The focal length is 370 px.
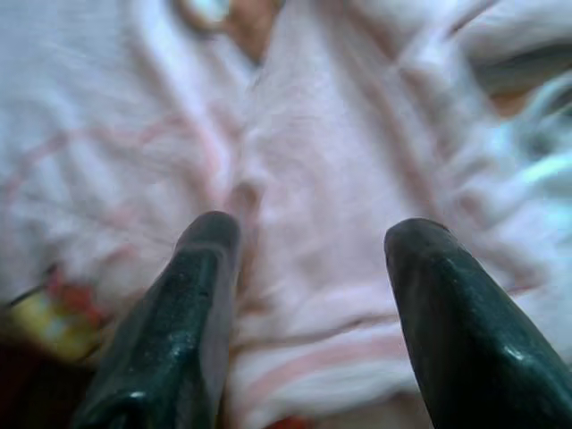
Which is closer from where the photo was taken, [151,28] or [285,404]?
[285,404]

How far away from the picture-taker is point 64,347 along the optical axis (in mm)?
291

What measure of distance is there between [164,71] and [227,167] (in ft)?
0.322

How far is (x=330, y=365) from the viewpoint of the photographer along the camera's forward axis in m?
0.198

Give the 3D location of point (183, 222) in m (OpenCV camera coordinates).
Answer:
(-0.074, 0.006, 0.256)

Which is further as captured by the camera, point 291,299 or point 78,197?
point 78,197

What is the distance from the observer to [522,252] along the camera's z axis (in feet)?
0.702

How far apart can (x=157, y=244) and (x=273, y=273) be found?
0.096 metres

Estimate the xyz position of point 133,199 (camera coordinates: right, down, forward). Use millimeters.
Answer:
(-112, -10, 262)

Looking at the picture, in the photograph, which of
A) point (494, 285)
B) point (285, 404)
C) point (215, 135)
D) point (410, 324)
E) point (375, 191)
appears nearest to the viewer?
point (494, 285)

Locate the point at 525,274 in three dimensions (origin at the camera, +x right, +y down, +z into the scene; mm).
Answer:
(140, 36, 210)

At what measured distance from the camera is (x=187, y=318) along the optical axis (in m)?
0.057

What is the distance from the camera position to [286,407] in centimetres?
19.6

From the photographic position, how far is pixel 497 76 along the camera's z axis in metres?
0.256

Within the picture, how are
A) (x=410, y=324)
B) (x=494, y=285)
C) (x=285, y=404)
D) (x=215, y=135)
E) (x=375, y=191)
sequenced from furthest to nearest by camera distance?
1. (x=215, y=135)
2. (x=375, y=191)
3. (x=285, y=404)
4. (x=410, y=324)
5. (x=494, y=285)

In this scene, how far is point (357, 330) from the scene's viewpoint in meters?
0.203

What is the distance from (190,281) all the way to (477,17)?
0.914 ft

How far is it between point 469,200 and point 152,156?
219mm

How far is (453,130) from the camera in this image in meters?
0.227

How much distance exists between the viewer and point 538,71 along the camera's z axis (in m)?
0.250

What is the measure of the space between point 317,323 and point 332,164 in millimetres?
99

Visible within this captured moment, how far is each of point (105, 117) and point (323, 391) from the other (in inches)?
9.63

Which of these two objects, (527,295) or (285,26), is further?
(285,26)
